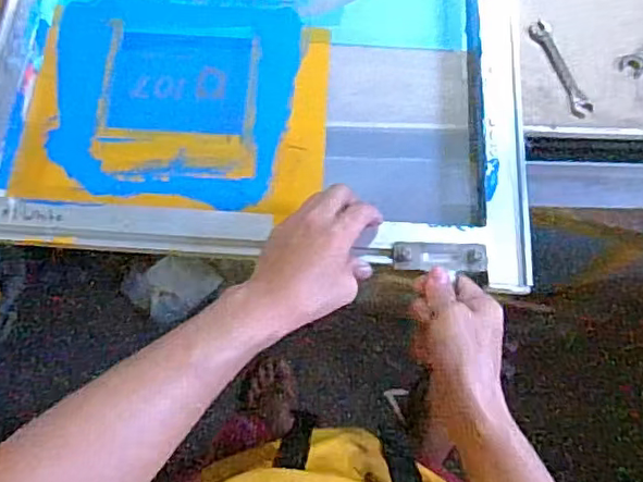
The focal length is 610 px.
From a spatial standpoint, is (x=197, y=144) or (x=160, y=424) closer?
(x=160, y=424)

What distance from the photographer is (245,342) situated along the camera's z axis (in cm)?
46.7

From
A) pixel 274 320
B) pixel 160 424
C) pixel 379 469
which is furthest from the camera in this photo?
pixel 379 469

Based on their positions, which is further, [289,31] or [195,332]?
[289,31]

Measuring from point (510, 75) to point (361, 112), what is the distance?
0.506 ft

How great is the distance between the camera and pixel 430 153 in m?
0.61

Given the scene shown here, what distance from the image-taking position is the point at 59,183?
1.904 ft

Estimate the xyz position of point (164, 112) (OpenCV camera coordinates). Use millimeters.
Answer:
(-163, -136, 615)

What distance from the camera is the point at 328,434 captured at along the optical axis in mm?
636

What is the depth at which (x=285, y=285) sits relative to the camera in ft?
1.57

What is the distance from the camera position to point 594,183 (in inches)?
25.07

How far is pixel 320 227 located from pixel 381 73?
0.703ft

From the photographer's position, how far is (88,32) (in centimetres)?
61.9

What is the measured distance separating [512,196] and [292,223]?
215 millimetres

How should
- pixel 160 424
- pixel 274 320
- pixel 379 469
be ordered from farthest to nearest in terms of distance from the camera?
pixel 379 469 > pixel 274 320 > pixel 160 424

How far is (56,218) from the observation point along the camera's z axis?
0.56 m

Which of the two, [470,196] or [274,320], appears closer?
[274,320]

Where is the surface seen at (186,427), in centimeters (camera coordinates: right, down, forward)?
(-9.4, 12.5, 44.2)

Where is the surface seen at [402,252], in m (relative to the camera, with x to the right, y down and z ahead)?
(0.072, 0.007, 0.555)

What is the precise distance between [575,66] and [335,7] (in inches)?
10.28

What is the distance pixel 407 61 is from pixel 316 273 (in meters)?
0.27

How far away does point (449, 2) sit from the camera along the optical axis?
25.17 inches

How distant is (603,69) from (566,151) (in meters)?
0.10
